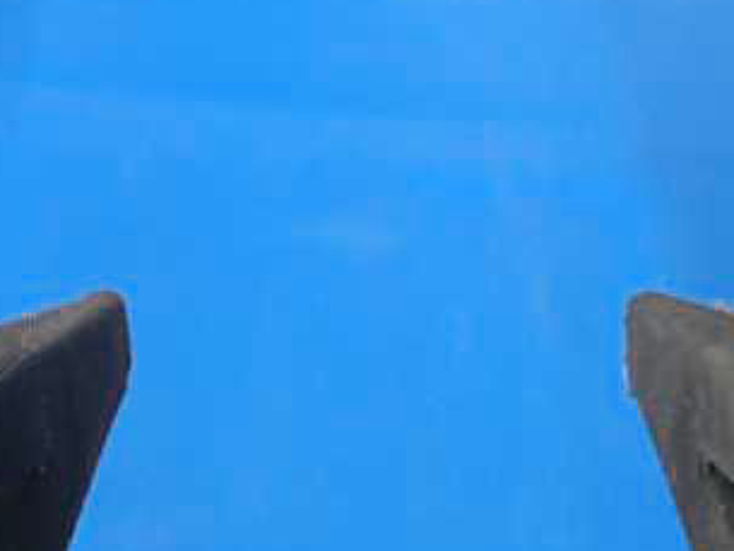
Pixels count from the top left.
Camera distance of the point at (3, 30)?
23.4 inches

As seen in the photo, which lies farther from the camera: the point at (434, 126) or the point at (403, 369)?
the point at (434, 126)

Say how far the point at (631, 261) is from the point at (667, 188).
1.6 inches

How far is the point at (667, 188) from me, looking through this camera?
22.5 inches

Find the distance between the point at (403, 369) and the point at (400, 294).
1.3 inches

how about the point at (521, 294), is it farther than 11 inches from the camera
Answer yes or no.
yes

